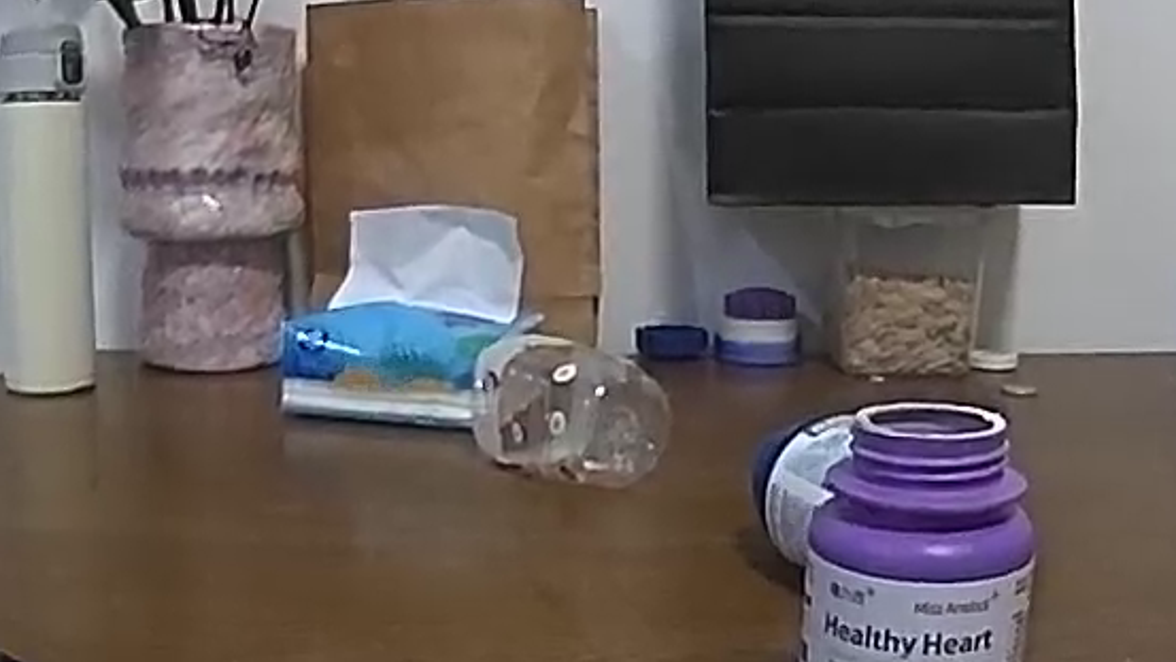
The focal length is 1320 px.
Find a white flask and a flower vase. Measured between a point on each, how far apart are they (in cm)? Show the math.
White flask: pixel (43, 64), depth ≈ 76.2 cm
Flower vase: pixel (209, 94), depth ≈ 83.6 cm
Gap across the image ≈ 9.0 cm
Depth gap = 83.6 − 76.2 = 7.4 cm
Distance = √(gap across the image² + depth gap²) = √(9.0² + 7.4²) = 11.7 cm
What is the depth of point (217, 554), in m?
0.511
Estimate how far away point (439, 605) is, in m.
0.470
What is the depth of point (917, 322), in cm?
89.8
